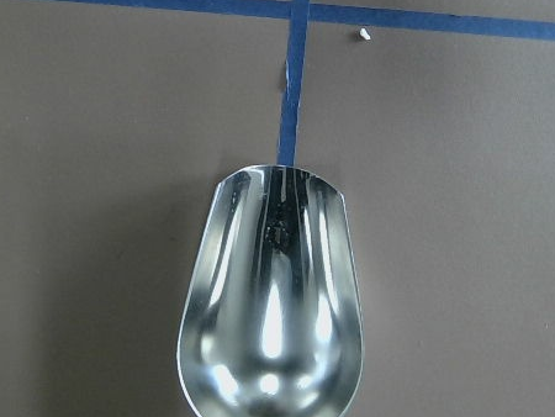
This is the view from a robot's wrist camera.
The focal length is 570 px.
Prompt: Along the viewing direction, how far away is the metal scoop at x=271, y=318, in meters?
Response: approximately 0.309 meters

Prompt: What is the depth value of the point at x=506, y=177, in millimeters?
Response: approximately 335 millimeters

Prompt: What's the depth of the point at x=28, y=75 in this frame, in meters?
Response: approximately 0.321 meters

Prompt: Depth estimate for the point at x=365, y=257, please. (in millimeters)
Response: approximately 338 millimeters

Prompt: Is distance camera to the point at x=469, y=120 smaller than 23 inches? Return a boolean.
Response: true

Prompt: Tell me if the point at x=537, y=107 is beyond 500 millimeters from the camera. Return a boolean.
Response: false

